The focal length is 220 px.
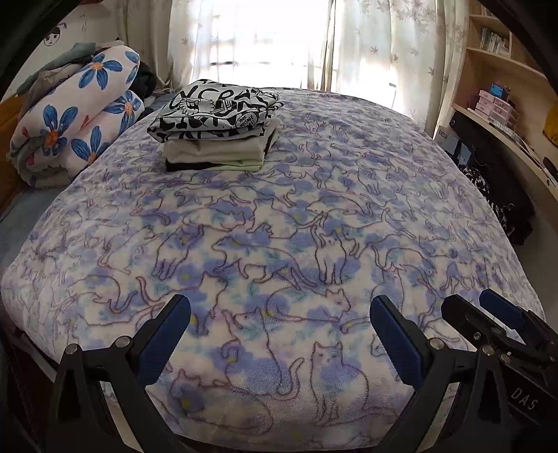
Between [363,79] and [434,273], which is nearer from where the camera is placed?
[434,273]

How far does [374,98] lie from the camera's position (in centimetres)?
112.8

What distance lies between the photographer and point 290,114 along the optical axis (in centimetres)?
73.8

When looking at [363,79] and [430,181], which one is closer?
[430,181]

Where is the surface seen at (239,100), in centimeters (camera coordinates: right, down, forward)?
(-10.0, -35.5, 47.6)

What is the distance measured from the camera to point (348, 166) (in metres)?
0.519

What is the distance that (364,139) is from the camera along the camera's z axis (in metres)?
0.637

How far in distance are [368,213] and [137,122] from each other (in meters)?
1.048

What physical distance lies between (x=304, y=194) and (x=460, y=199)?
495mm

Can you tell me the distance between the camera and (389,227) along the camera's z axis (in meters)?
0.383

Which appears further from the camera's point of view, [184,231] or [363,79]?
[363,79]

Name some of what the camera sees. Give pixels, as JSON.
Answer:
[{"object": "desk", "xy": [519, 141]}]

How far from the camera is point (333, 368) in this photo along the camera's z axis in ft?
0.672

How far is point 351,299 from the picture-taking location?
0.276 meters

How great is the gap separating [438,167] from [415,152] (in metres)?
0.104

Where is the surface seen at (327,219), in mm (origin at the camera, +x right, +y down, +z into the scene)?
(91, -31, 386)

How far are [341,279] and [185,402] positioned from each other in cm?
26.1

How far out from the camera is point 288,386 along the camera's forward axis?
189mm
